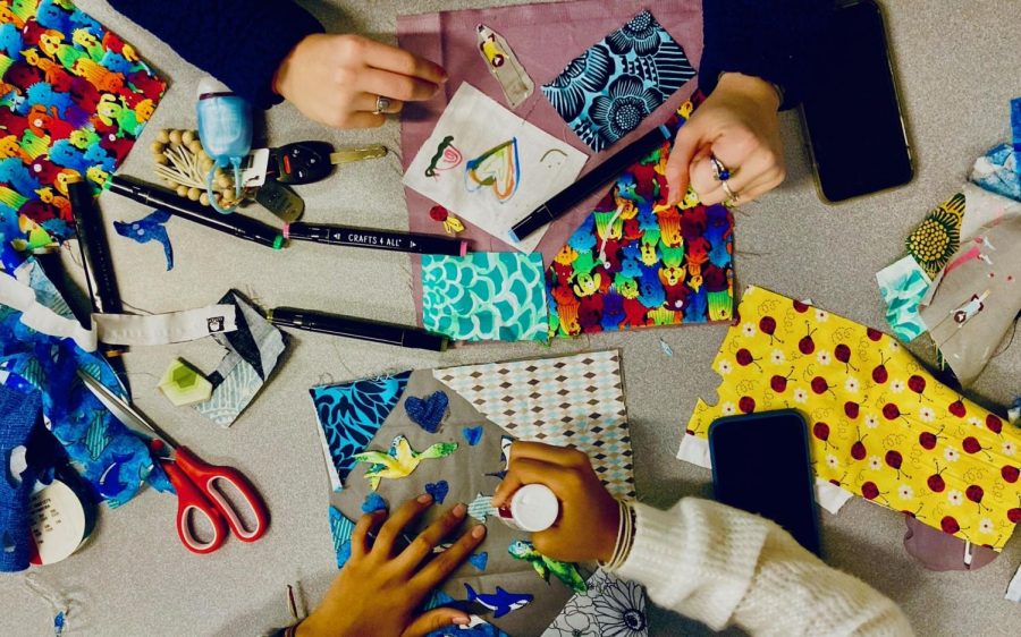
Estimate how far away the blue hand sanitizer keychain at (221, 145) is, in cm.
75.4
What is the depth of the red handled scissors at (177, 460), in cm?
81.1
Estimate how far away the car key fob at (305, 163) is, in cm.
77.2
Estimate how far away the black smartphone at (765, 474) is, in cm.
78.4
